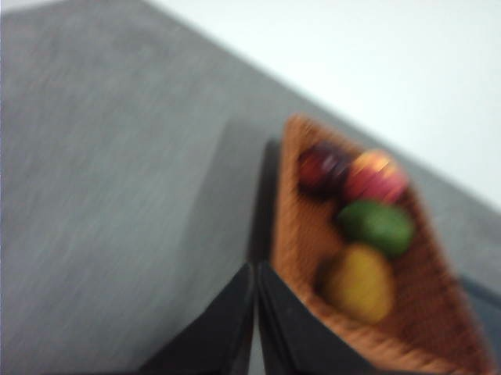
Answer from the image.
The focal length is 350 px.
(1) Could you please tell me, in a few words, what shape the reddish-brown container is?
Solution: Rectangular, with raised sides
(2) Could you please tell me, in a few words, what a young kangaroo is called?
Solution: A joey
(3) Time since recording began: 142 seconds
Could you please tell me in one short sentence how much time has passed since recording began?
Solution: 142 seconds have passed since recording began.
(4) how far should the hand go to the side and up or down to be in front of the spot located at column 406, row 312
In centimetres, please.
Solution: 14.3 cm to the right, then 16.1 cm down
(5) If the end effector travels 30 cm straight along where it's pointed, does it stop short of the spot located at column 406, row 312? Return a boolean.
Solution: False
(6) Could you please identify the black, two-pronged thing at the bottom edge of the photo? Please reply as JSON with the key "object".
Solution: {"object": "gripper"}
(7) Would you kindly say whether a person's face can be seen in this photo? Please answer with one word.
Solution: No
